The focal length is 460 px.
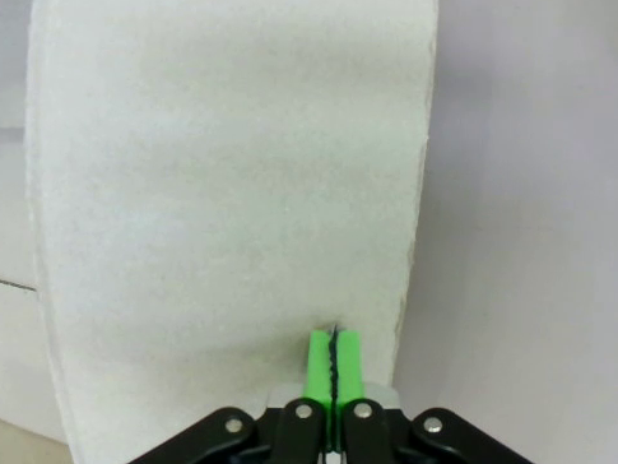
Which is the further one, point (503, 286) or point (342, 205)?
point (503, 286)

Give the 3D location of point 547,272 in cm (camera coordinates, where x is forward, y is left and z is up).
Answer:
(21.5, -12.4, -2.1)

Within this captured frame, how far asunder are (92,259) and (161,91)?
5.4cm

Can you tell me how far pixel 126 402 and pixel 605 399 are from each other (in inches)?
10.68

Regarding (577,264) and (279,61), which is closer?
(279,61)

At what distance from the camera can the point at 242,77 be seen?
120 mm

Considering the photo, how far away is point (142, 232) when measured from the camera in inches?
5.01

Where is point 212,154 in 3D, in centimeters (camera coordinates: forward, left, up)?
(12.5, 2.7, 2.2)

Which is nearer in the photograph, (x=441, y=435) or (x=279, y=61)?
(x=441, y=435)

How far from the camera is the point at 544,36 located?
0.606ft

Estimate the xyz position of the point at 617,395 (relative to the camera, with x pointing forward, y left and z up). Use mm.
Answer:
(231, -197, -105)

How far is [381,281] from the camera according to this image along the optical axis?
0.466 ft

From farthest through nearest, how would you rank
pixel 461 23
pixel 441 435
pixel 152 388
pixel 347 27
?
pixel 461 23, pixel 152 388, pixel 347 27, pixel 441 435

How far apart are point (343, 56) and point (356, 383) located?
0.298 ft

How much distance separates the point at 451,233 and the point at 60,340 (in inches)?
6.91

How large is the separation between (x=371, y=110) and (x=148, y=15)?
0.227ft

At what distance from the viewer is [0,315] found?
249 mm

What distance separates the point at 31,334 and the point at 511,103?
30.7 cm

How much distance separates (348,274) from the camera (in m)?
0.140

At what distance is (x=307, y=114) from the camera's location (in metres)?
0.125

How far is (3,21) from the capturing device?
0.652 ft

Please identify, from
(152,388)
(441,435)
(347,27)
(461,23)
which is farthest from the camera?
(461,23)

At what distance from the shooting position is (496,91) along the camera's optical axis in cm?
19.4
